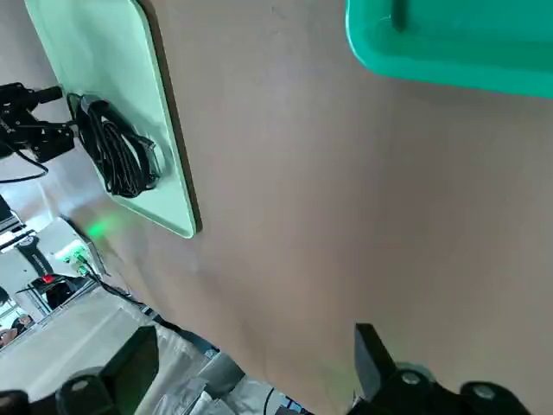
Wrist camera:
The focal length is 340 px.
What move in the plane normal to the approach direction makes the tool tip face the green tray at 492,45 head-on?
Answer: 14.9 cm right, 15.3 cm up
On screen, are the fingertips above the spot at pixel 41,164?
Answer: no
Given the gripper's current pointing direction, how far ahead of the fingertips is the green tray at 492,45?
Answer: approx. 8.0 cm
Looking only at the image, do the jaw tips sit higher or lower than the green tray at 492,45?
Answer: lower
